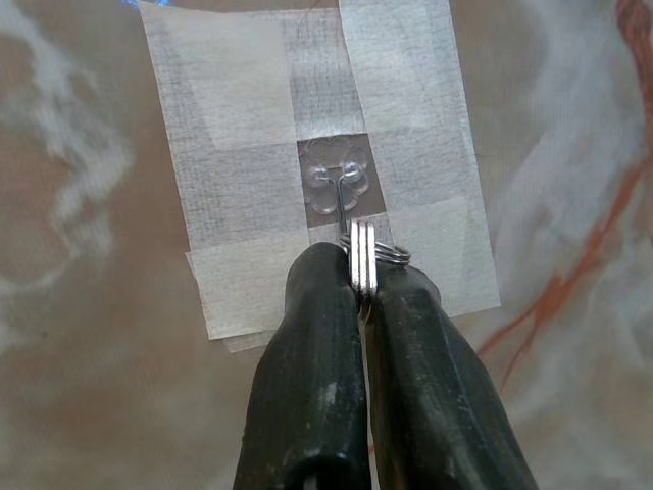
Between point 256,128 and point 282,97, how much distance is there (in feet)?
0.04

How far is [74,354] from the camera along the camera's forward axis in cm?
11.8

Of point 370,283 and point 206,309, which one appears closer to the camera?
point 370,283

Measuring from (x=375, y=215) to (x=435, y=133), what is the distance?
0.03 m

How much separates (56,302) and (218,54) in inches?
3.22

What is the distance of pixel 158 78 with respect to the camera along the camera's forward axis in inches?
4.29

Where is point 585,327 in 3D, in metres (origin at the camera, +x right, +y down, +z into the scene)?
(0.102, 0.035, 0.165)

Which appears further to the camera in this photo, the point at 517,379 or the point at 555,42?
the point at 517,379

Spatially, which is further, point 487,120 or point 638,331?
point 638,331

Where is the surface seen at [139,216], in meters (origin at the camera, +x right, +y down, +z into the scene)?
(-0.053, -0.006, 0.115)

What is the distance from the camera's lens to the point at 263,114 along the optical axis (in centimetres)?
11.7

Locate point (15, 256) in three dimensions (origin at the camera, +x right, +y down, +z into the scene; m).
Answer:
(-0.084, 0.005, 0.109)

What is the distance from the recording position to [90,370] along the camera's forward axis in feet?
0.39

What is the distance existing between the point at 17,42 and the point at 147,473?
128mm

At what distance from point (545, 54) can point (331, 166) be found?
8.1cm

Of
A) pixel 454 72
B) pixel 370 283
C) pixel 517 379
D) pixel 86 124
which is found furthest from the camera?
pixel 517 379

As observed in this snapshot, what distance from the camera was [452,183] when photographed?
0.446ft

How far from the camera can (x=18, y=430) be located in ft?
0.39

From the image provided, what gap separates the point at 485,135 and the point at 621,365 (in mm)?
121

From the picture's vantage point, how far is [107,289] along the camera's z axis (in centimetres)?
11.6

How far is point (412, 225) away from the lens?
0.444 feet

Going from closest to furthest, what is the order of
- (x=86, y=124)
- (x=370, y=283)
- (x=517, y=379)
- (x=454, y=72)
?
(x=370, y=283), (x=86, y=124), (x=454, y=72), (x=517, y=379)

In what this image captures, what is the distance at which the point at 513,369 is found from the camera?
0.523 feet
